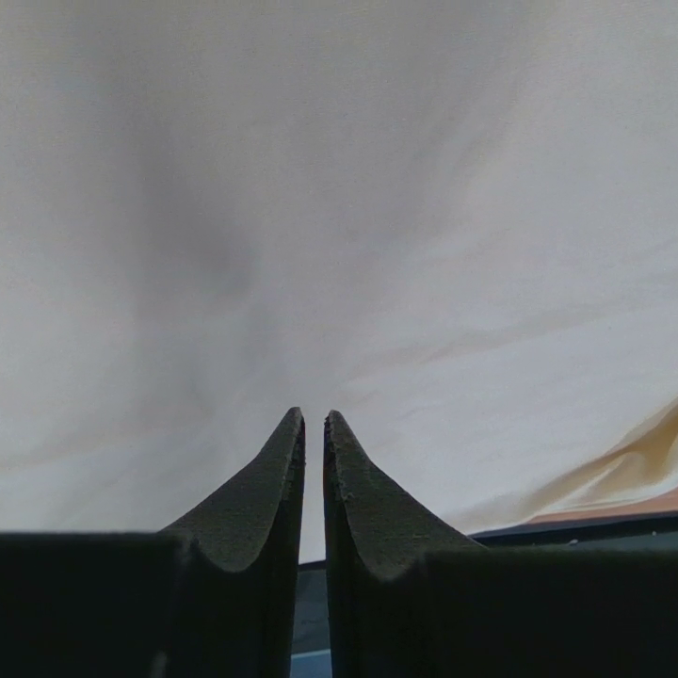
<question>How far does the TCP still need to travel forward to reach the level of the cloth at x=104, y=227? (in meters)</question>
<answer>0.04 meters.</answer>
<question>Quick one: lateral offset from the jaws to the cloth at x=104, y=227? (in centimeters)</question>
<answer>Left by 5 centimeters.</answer>
